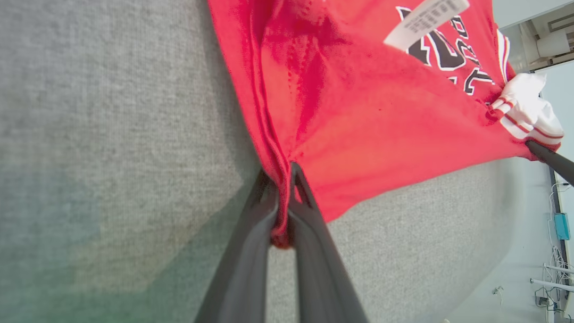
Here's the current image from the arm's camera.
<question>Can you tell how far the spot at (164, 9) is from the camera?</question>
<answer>79 mm</answer>
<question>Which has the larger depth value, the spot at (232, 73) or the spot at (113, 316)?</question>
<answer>the spot at (232, 73)</answer>
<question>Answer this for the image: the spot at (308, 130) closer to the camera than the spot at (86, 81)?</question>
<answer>no</answer>
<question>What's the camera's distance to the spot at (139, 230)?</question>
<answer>74 mm</answer>
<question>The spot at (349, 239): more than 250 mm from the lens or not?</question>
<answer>no</answer>
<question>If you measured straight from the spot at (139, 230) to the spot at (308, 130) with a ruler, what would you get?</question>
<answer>73 mm</answer>
